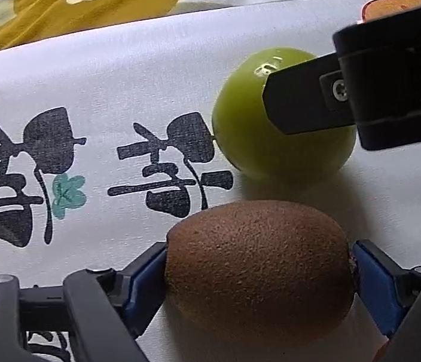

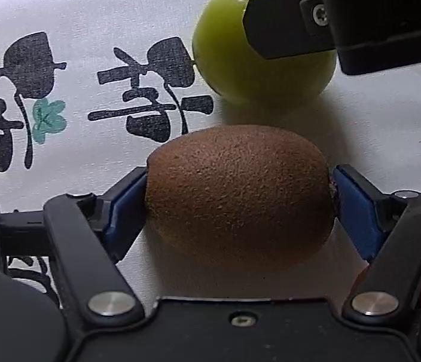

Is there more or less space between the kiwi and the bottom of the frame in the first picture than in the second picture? Less
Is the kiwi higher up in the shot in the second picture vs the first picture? Yes
